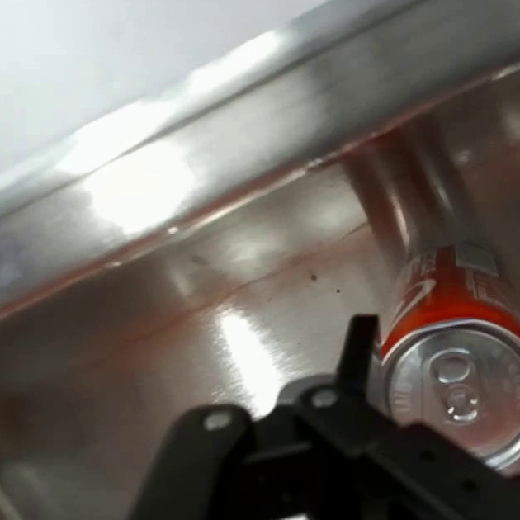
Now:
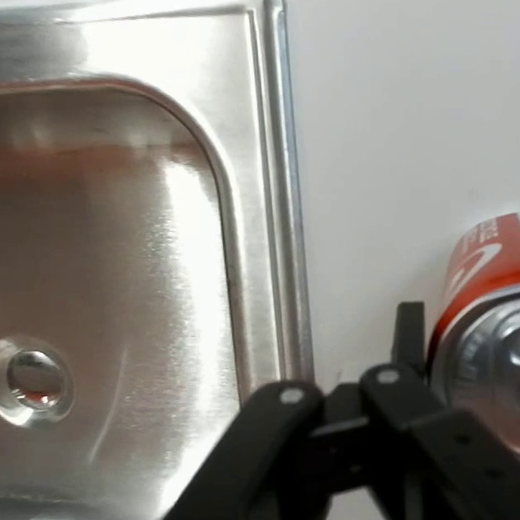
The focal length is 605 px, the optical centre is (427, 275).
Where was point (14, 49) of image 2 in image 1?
[481, 59]
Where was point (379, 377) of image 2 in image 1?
on the gripper
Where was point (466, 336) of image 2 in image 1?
moved
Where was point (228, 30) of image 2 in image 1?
out of view
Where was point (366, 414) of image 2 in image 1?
on the gripper
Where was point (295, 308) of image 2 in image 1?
out of view
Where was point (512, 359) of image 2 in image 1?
moved
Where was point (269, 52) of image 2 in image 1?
out of view
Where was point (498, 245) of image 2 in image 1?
moved
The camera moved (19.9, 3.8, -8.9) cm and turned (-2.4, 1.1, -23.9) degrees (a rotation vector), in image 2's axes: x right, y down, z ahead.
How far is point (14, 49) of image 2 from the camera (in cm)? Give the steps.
In image 1: (481, 59)
Lens distortion: small
Corrected for the turn = (481, 59) rotated by (2.4, -1.1, 23.9) degrees = (559, 70)
Disparity in x = 559 - 14 = 545 px
Pixels from centre = 559 - 427 = 132 px
Depth = (focal length * move right - pixels from centre * move ahead) / disparity = (605 * 19.9 - 132 * (-8.9)) / 545 = (12039.5 - (-1174.8)) / 545 = 13214.3 / 545 = 24.2 cm
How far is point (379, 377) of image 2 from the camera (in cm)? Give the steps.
In image 1: it moves with the camera, so can't triangulate
Depth ~ 12.3 cm
